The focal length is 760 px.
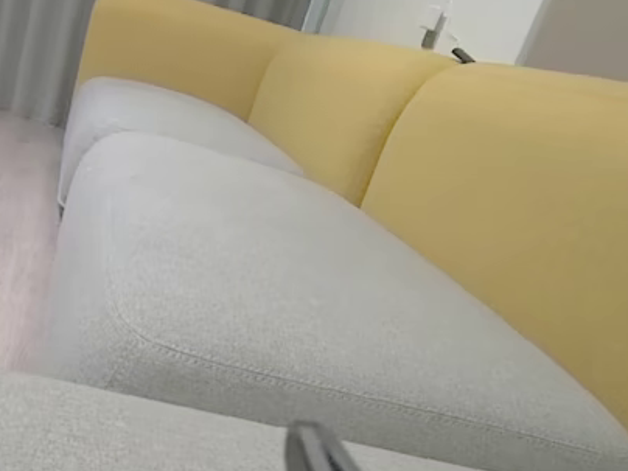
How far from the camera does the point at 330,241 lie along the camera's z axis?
1031mm

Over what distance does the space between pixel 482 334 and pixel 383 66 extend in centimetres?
115.4

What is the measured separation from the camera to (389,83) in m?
1.822

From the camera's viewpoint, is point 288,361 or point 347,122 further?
point 347,122

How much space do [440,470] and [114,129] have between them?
4.557ft

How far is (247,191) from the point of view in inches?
47.81

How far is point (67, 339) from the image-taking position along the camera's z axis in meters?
0.681

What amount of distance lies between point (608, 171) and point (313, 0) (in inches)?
110.24

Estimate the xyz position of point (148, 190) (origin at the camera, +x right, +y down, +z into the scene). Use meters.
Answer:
(-0.222, -0.064, 1.038)

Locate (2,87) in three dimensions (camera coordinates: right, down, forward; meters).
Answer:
(-1.393, -0.687, 3.387)

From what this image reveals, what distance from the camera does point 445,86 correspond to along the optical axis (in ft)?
5.257

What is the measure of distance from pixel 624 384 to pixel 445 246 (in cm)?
48.7

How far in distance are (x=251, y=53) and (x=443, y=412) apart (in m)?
2.315

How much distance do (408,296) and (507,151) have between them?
497 mm

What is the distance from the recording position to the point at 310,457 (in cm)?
9.4

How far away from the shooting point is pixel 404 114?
5.546 ft

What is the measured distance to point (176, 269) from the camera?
2.399ft

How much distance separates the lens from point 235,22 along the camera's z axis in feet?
9.487

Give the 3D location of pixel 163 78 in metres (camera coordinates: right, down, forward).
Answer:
(-0.546, -0.568, 2.850)
